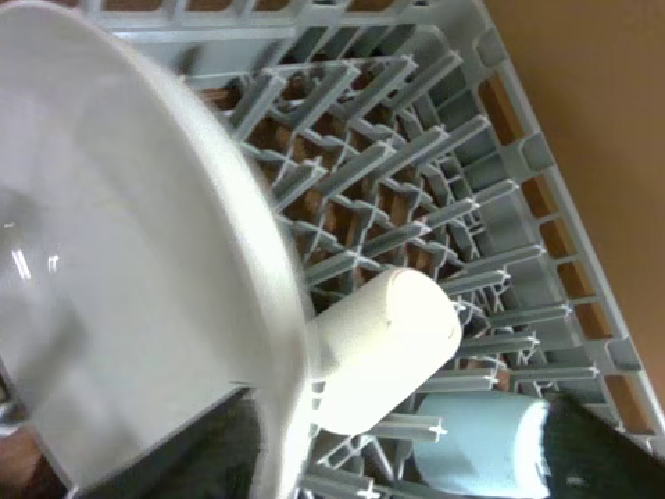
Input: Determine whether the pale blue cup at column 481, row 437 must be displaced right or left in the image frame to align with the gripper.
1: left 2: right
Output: 1
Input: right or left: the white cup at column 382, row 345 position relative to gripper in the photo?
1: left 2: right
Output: 1
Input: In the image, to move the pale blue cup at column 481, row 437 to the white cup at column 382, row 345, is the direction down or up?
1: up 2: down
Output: 1
